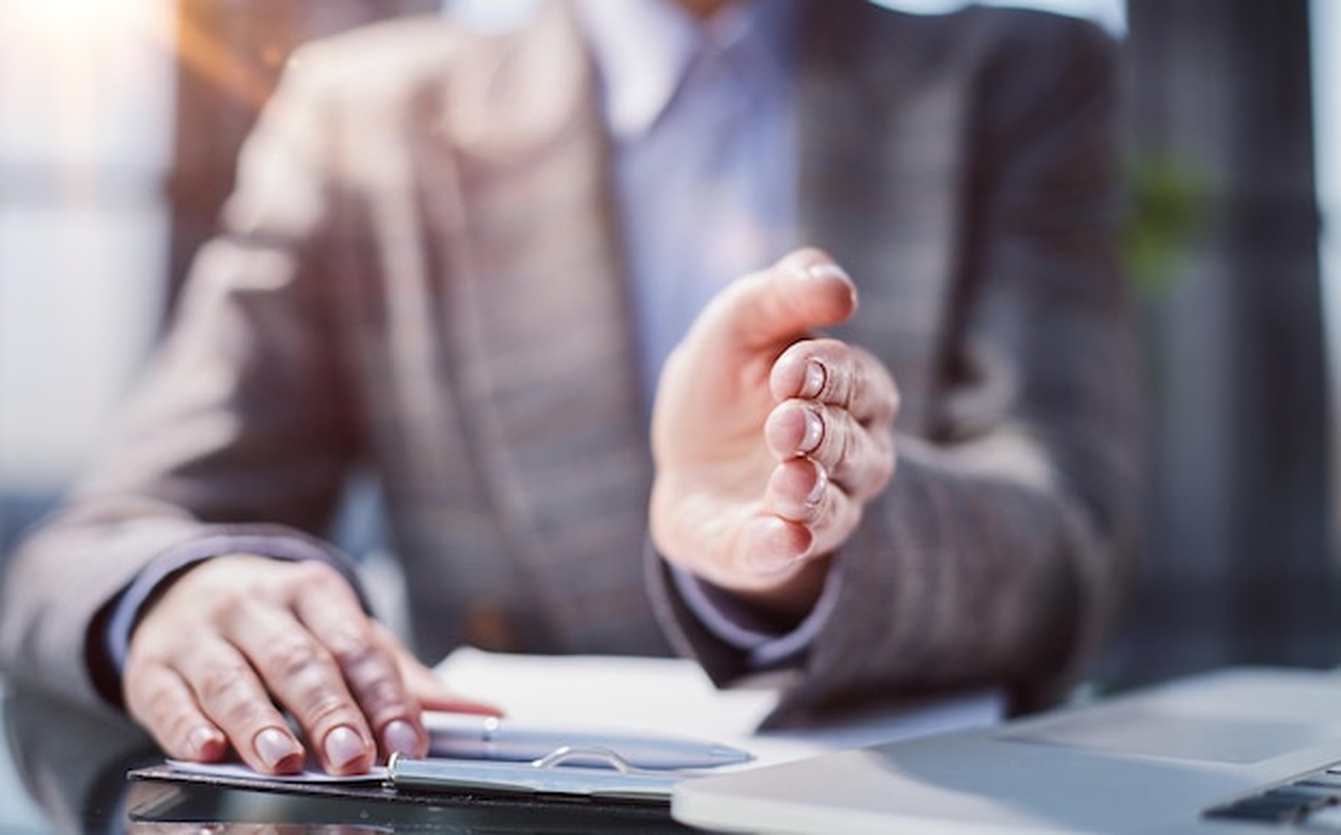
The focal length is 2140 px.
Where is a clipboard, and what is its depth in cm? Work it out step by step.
Position in the image: (457, 778)
Endpoints: (127, 773), (701, 773)
Apparent span = 701 - 127 = 574 px
True span ≈ 17.3 cm
Depth = focal length × true span / apparent span = 2140 × 17.3 / 574 = 64.5 cm
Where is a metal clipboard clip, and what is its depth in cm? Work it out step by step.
Position in the image: (538, 776)
Endpoints: (388, 773), (688, 776)
Apparent span = √((688 - 388)² + (776 - 773)²) = 300 px
True span ≈ 9.0 cm
Depth = focal length × true span / apparent span = 2140 × 9.0 / 300 = 64.2 cm
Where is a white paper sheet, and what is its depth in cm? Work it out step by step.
Position in the image: (684, 701)
Endpoints: (435, 671), (992, 722)
Apparent span = √((992 - 435)² + (722 - 671)²) = 559 px
True span ≈ 23.8 cm
Depth = focal length × true span / apparent span = 2140 × 23.8 / 559 = 91.1 cm
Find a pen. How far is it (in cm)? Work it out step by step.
Position in the image: (553, 739)
Endpoints: (429, 735), (750, 756)
Apparent span = √((750 - 429)² + (756 - 735)²) = 322 px
True span ≈ 10.7 cm
Depth = focal length × true span / apparent span = 2140 × 10.7 / 322 = 71.1 cm
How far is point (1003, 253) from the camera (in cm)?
132.1
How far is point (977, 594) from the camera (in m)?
0.945
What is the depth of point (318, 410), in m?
1.340
